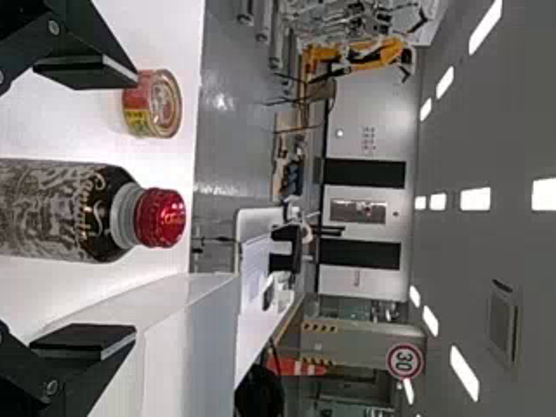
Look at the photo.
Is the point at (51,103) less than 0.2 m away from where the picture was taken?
no
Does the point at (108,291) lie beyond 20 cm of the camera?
yes
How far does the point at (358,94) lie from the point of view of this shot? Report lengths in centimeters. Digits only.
752.8
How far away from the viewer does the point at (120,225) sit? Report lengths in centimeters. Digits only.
22.6
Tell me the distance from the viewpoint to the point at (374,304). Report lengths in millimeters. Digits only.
7982
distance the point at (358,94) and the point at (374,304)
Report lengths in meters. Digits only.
4.454
